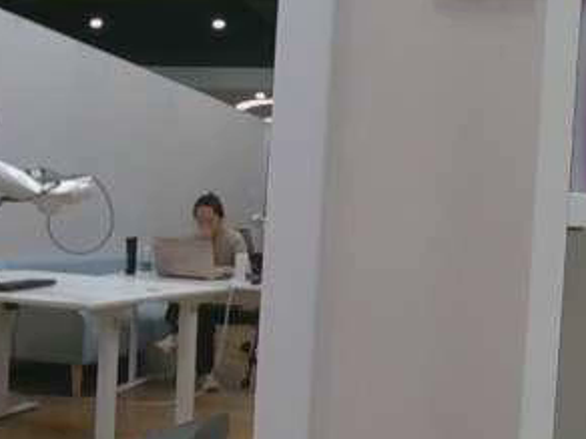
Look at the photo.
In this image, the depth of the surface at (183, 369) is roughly 3.612 m.
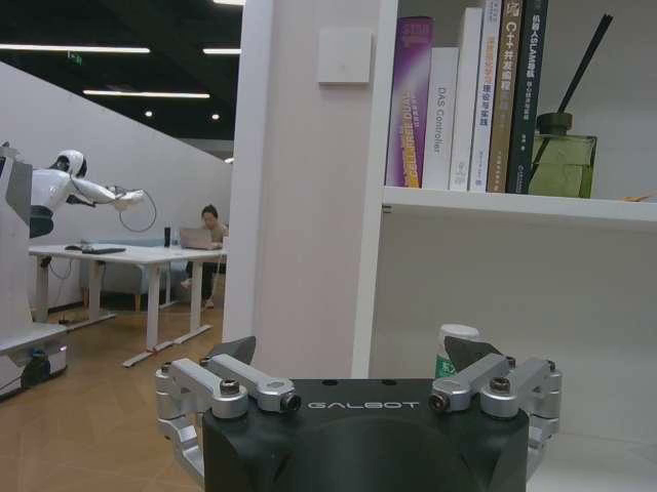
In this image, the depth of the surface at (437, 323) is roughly 0.648 m.
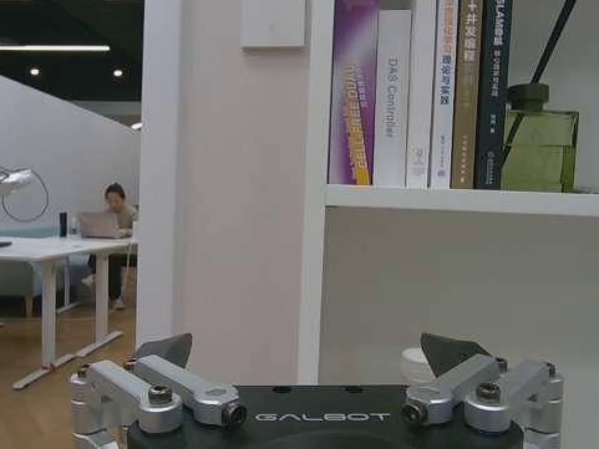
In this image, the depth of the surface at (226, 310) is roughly 0.674 m.
